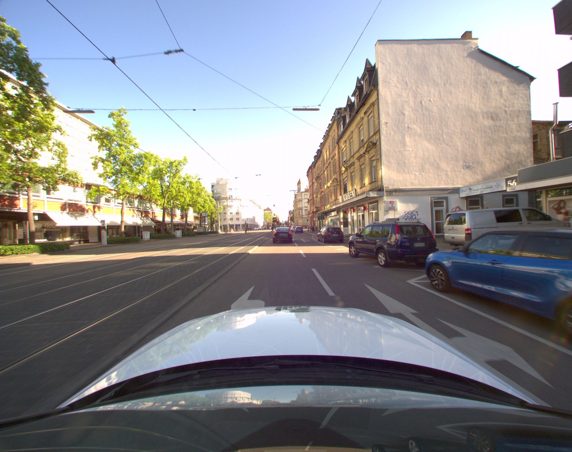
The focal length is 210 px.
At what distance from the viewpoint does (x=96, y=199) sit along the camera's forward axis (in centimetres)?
2959

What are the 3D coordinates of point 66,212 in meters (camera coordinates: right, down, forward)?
(-26.35, -1.41, 25.28)

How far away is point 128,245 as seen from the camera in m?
25.7

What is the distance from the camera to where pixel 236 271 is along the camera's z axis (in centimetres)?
741

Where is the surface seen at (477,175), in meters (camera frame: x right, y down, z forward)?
(14.89, -3.88, 17.01)

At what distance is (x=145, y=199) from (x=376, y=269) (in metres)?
40.5

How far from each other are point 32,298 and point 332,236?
53.9ft

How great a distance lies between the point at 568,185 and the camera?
33.9 feet

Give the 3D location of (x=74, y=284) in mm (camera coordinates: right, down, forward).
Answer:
(-6352, 1725, 6298)

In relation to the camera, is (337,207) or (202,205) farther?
(202,205)

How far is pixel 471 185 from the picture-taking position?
15.9 meters

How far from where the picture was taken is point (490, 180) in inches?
567

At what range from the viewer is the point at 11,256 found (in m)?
15.9

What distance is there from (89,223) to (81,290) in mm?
29305

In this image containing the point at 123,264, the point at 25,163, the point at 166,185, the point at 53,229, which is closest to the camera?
the point at 123,264

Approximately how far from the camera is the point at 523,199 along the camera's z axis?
17.1m

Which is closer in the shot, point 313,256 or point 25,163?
point 313,256

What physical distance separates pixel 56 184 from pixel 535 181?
33.8 meters

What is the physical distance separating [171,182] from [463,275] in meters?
42.4

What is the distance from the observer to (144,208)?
130 feet

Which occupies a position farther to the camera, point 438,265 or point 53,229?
point 53,229

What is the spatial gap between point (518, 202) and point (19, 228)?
155 feet

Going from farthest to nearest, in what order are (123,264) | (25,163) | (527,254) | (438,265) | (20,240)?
(20,240) > (25,163) > (123,264) > (438,265) > (527,254)
